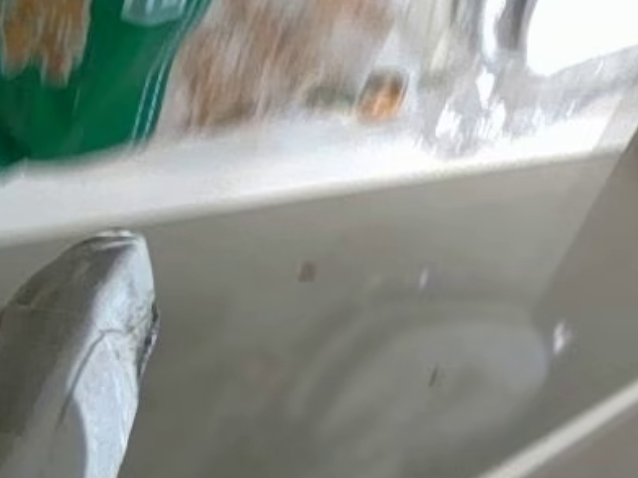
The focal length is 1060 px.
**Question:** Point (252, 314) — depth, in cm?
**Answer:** roughly 35.9 centimeters

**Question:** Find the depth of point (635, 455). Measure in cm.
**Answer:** roughly 38.5 centimeters

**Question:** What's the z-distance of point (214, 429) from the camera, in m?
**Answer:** roughly 0.303 meters

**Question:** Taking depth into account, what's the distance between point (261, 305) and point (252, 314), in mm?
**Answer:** roughly 7 millimeters

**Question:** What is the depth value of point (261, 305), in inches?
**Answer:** roughly 14.3 inches

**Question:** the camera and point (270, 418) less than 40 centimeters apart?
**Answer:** yes

